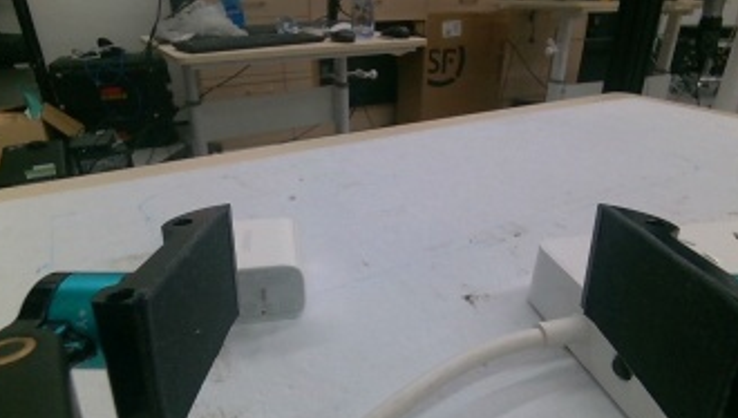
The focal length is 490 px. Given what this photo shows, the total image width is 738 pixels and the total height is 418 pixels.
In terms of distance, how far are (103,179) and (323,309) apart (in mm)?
253

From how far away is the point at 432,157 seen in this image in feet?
1.359

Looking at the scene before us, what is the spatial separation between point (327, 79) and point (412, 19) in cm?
84.3

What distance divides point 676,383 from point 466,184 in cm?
28.6

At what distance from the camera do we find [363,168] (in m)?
0.392

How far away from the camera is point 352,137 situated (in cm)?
47.9

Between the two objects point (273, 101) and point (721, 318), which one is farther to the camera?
point (273, 101)

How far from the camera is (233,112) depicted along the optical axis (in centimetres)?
183.8

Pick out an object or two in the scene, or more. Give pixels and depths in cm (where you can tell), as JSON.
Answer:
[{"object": "cable", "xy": [414, 394]}, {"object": "adapter", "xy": [267, 278], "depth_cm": 20.1}]

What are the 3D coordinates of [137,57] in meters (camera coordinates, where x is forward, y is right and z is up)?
(2.594, -1.226, 0.804)

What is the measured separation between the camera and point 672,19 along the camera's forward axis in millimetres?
2566

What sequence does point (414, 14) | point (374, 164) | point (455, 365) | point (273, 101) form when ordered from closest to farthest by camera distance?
point (455, 365) → point (374, 164) → point (273, 101) → point (414, 14)

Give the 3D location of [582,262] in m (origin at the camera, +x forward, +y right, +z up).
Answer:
(0.199, 0.088, -0.022)

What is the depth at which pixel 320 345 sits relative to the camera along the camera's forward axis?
199 mm

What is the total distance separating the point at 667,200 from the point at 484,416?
0.817 feet

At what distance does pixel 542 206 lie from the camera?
1.059 feet

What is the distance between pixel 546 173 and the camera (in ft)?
1.248

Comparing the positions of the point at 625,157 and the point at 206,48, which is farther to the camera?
the point at 206,48
